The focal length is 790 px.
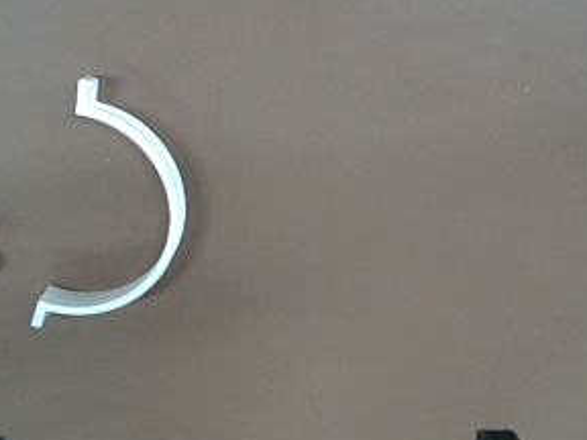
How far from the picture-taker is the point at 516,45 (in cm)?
54.4

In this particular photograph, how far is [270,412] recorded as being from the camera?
2.091ft

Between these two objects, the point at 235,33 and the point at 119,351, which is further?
the point at 119,351

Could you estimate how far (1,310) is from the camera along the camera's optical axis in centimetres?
62.2

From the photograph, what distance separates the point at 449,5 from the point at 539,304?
0.234 meters

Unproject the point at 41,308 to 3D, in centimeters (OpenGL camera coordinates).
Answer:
(-19.3, -6.7, -61.4)

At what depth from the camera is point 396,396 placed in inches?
24.73

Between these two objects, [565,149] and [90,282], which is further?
[90,282]

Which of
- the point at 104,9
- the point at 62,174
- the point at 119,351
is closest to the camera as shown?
the point at 104,9

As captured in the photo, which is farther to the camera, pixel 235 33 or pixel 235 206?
pixel 235 206

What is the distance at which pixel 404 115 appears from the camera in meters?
0.562

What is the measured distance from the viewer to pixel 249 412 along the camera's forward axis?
25.13 inches

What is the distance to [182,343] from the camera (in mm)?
623

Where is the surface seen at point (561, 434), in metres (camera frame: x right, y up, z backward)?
(0.210, -0.167, -0.632)

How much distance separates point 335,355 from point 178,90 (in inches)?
9.25

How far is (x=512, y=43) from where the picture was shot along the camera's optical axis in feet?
1.784

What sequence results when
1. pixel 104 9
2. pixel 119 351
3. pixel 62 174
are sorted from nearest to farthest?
pixel 104 9
pixel 62 174
pixel 119 351

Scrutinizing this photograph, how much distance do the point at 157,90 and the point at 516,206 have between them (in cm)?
27.4

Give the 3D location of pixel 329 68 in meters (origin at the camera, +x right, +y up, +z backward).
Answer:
(0.025, 0.108, -0.555)

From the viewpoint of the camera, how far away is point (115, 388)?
63.7cm

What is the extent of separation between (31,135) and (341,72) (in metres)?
0.232

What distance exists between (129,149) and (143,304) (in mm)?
122

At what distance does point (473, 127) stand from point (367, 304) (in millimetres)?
155
